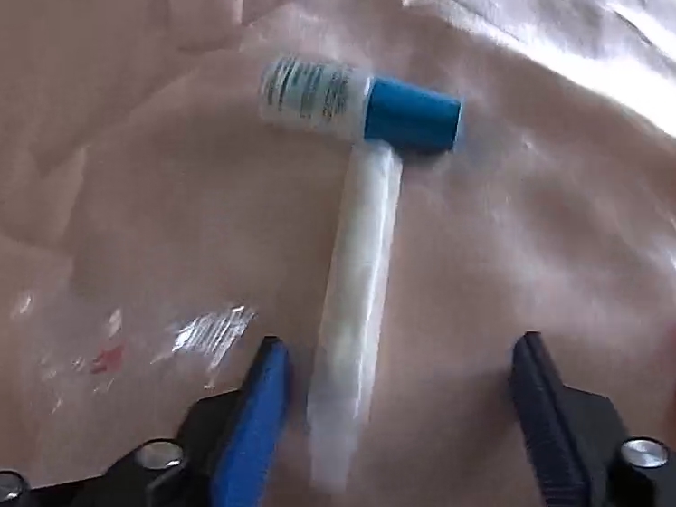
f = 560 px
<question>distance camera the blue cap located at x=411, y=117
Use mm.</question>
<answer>147</answer>
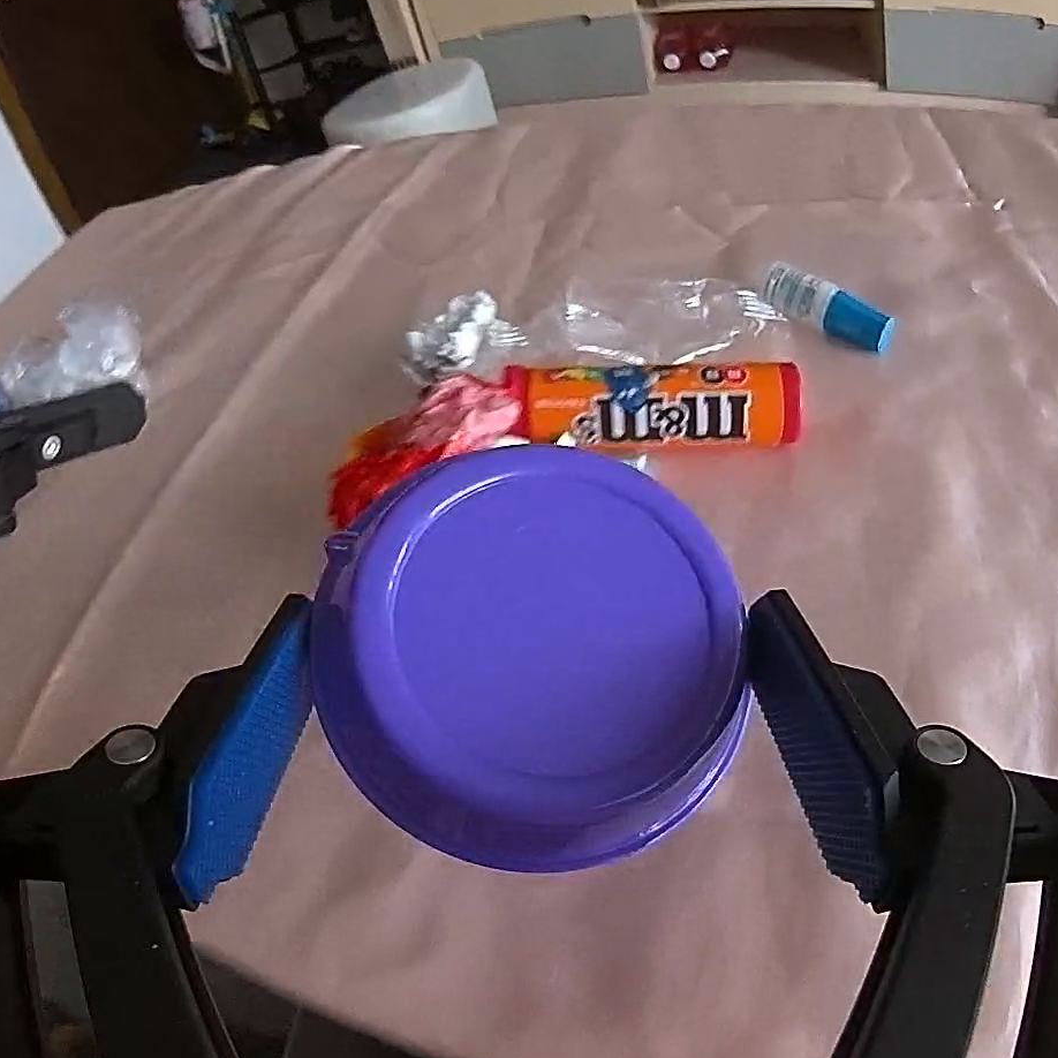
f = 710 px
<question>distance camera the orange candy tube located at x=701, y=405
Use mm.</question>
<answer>219</answer>
